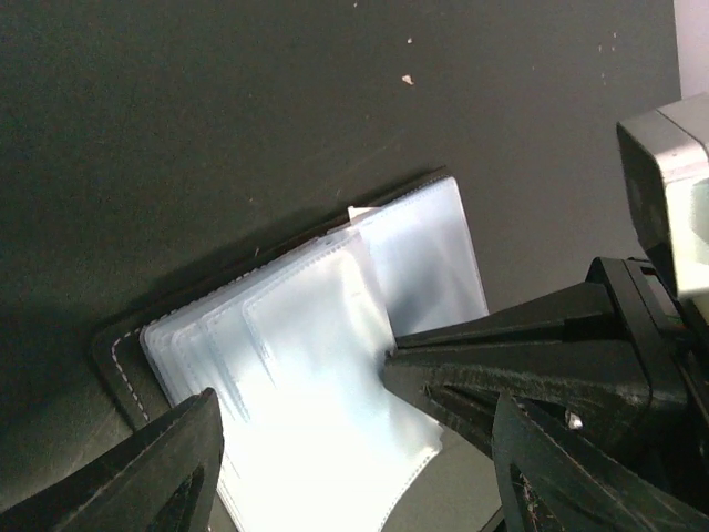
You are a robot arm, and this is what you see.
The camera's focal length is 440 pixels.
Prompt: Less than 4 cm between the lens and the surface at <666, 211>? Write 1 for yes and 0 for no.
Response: 0

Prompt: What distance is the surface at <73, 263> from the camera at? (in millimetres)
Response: 106 mm

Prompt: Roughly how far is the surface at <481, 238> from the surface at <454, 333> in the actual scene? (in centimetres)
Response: 8.4 cm

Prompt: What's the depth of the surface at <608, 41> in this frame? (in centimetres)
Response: 35.3 cm

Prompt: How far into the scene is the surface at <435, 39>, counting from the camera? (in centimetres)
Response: 20.2 cm

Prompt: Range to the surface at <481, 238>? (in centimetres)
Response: 22.4 cm

